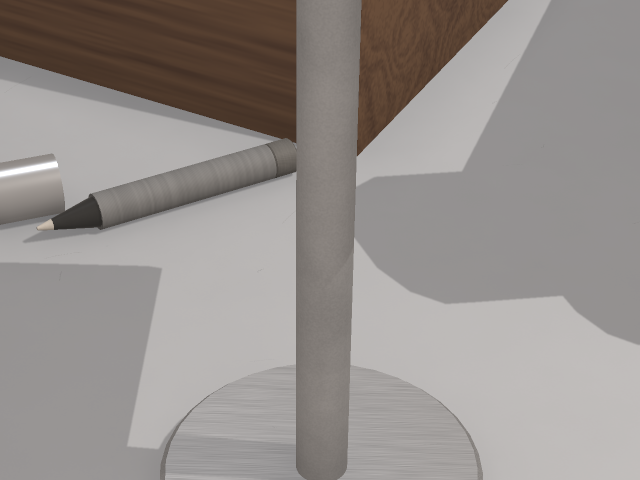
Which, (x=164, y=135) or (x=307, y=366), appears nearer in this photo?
(x=307, y=366)

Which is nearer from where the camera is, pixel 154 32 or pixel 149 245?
pixel 149 245

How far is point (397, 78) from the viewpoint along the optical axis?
696 mm

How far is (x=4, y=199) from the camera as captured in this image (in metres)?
0.613

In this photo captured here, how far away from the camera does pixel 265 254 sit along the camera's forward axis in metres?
0.613

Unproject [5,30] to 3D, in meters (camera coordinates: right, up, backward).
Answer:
(-0.164, 0.109, -0.743)

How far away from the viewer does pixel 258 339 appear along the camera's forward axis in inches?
22.30

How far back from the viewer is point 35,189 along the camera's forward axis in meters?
0.617

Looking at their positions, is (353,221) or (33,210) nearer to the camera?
(353,221)

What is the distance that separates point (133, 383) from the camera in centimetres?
54.4

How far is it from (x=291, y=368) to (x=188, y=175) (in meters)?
0.131

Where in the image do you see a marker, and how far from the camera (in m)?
(178,187), 0.631 m

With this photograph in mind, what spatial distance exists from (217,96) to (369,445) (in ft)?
0.810

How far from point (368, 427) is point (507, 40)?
0.327 m

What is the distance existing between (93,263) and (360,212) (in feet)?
0.399

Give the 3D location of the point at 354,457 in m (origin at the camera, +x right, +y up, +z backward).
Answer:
(0.012, -0.077, -0.502)

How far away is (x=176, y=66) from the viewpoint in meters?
0.699

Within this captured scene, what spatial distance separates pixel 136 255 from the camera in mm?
611
